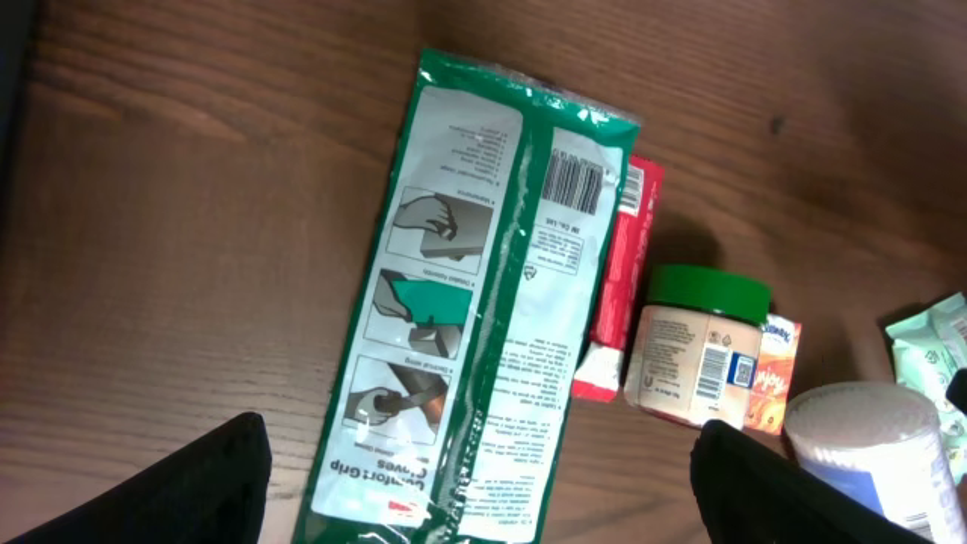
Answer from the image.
The gap between the jaw tips and the packet at 431,473 is about 18.7 cm.
The range from the camera to the barcode at 571,182 is 28.9 cm.
Compared with the jaws, the barcode at 571,182 is off to the right.
